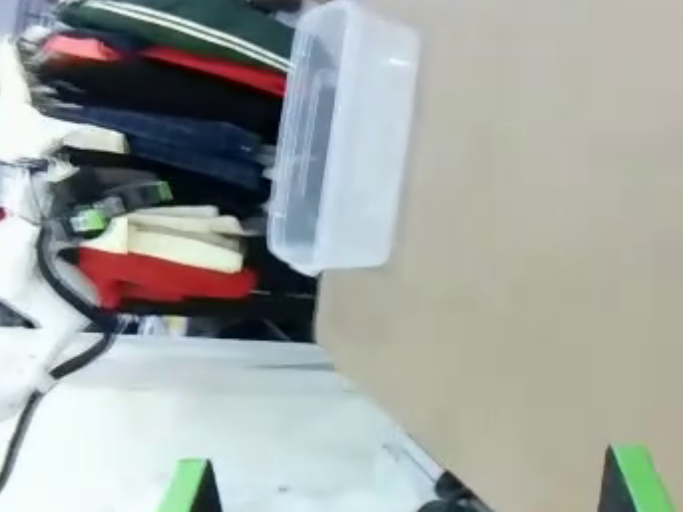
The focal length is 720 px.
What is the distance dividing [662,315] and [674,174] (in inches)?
3.85

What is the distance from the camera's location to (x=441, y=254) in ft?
2.475

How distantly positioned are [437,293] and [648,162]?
317 millimetres

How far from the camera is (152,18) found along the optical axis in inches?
67.35

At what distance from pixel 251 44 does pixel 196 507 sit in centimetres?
177.1

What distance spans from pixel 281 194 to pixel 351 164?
16.8 centimetres

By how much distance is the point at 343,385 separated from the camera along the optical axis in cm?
212.2

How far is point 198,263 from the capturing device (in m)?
1.998

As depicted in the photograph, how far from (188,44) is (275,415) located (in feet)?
3.452

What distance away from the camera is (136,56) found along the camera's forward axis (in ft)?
5.773

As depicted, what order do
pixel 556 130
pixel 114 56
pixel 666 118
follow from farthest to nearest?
pixel 114 56
pixel 556 130
pixel 666 118

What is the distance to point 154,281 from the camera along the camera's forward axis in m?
2.022

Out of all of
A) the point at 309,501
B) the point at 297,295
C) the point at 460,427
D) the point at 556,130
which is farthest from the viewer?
the point at 297,295

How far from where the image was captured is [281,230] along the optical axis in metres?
0.938

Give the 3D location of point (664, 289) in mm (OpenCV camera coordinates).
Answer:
(218, 23, 455)

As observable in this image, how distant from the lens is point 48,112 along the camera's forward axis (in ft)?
5.759

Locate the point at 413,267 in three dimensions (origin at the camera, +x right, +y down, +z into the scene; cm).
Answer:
(8.1, 1.3, 81.0)

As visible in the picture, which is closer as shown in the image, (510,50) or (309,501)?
(510,50)

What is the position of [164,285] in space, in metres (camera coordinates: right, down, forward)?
(-0.514, 0.085, 2.043)

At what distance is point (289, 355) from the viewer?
7.357 feet

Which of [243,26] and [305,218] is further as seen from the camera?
[243,26]

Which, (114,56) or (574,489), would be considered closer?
(574,489)

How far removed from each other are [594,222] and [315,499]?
0.618 m
